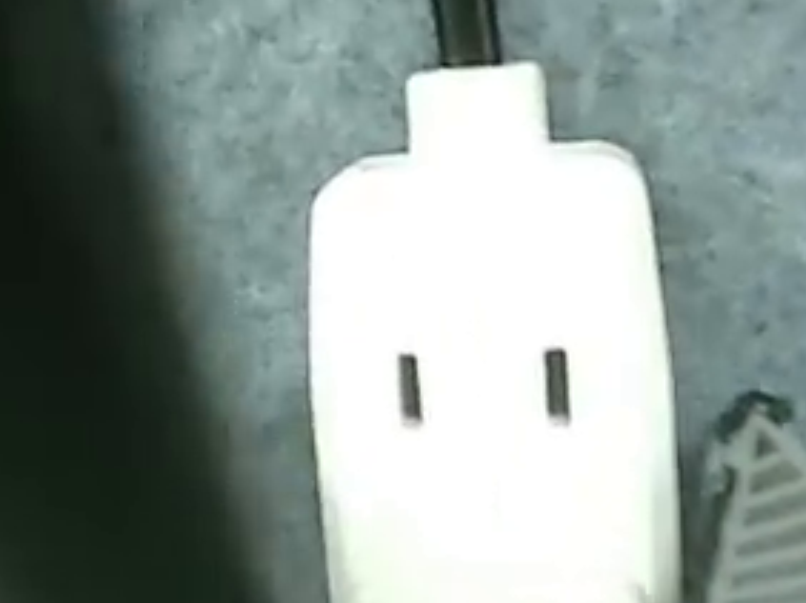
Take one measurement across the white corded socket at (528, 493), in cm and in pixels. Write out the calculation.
True span ≈ 2.8 cm
Edges: (324, 510), (674, 482)
Span in pixels = √((674 − 324)² + (510 − 482)²) = 351 px
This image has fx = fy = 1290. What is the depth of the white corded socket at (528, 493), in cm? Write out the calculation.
Depth = focal length × true span ÷ span in pixels = 1290 × 2.8 ÷ 351 = 10.3 cm
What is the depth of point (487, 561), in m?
0.103
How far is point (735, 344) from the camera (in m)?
0.124
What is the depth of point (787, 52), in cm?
11.4
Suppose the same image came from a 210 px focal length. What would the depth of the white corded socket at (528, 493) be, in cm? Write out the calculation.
Depth = focal length × true span ÷ span in pixels = 210 × 2.8 ÷ 351 = 1.7 cm
